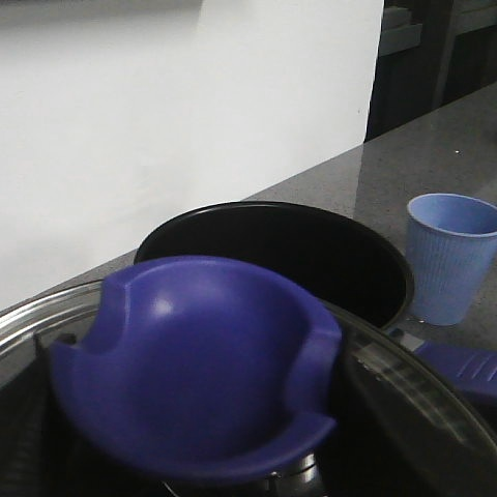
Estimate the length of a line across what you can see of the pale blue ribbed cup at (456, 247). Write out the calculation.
Actual size ~ 12.0 cm
Edges: (452, 323), (459, 195)
Size in pixels = sqrt((459 - 452)**2 + (323 - 195)**2) = 128 px
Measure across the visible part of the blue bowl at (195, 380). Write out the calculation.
Actual size ~ 5.1 cm
Edges: (52, 360), (329, 378)
Size in pixels = sqrt((329 - 52)**2 + (378 - 360)**2) = 278 px
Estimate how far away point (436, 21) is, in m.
1.324
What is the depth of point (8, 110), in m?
0.433
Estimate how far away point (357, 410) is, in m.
0.088
